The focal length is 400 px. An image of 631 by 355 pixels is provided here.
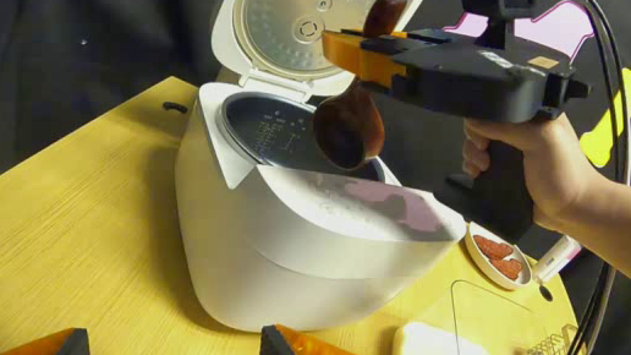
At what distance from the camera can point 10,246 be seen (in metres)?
0.279

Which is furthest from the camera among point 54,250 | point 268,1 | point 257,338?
point 268,1

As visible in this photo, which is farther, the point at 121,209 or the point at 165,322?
the point at 121,209

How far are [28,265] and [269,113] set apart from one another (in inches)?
14.27

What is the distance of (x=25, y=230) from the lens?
0.302 metres

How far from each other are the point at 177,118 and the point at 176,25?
294 millimetres

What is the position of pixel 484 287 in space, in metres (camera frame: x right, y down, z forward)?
(0.361, 0.240, 0.712)

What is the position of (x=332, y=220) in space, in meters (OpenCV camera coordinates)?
(0.012, 0.033, 0.268)

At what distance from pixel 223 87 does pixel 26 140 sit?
68.4 centimetres

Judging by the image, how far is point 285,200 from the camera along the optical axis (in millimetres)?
260

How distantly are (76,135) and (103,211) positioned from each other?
6.53 inches

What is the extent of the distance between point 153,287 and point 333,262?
187 millimetres

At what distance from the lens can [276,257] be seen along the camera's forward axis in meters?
0.278

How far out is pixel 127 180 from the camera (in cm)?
45.0

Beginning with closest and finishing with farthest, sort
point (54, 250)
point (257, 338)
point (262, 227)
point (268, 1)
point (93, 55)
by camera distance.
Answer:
1. point (262, 227)
2. point (54, 250)
3. point (257, 338)
4. point (268, 1)
5. point (93, 55)

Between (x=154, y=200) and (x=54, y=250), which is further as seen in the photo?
(x=154, y=200)

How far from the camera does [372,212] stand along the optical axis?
294 millimetres

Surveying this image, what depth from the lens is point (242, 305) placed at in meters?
0.318

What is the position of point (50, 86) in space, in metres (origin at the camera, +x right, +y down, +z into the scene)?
(-0.608, -0.249, 0.740)

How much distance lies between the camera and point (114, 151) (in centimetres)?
48.1

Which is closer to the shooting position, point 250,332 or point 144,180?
point 250,332

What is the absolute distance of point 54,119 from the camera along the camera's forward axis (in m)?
0.788

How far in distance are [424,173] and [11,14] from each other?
1.054m
